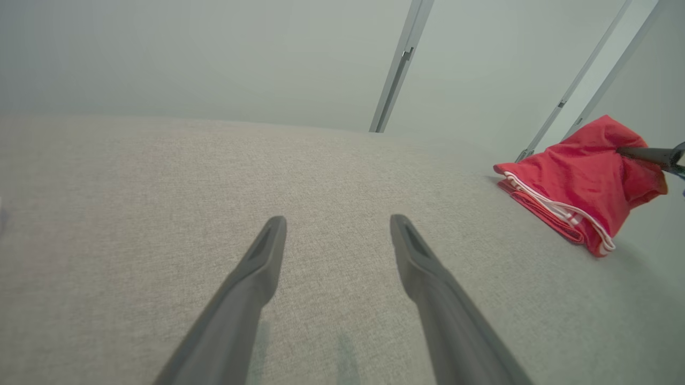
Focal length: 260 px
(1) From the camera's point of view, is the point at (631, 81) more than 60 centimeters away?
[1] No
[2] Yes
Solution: [2]
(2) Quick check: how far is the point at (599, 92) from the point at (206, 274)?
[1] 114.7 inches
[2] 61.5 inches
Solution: [2]
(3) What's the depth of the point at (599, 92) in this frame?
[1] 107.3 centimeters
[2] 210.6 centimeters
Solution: [1]
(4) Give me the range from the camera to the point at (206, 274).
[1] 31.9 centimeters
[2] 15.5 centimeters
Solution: [2]
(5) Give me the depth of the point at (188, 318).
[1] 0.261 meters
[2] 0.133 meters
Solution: [2]
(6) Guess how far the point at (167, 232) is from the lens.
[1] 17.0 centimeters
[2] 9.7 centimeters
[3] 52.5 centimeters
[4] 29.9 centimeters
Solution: [1]
